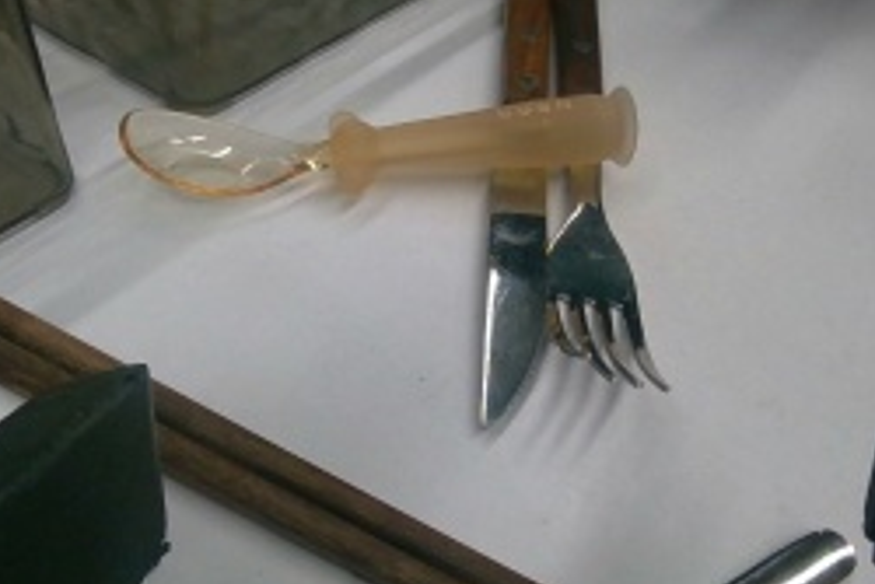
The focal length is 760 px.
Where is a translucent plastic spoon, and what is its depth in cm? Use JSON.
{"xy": [211, 159], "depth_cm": 19.6}
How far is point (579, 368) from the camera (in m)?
0.170
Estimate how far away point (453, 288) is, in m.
0.182
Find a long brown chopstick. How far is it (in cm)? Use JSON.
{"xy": [218, 459], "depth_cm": 14.2}
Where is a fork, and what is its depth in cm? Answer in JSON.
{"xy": [589, 281], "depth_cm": 18.4}
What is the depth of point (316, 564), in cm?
13.5
